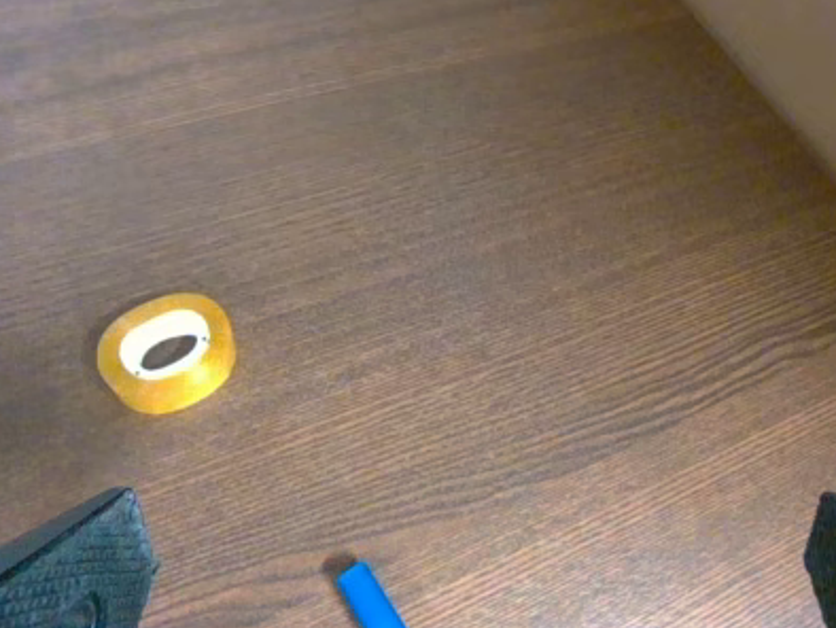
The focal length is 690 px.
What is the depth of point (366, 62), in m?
0.460
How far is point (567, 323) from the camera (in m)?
0.381
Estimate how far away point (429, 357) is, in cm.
35.7
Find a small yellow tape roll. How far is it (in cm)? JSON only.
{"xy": [162, 389], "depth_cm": 31.1}
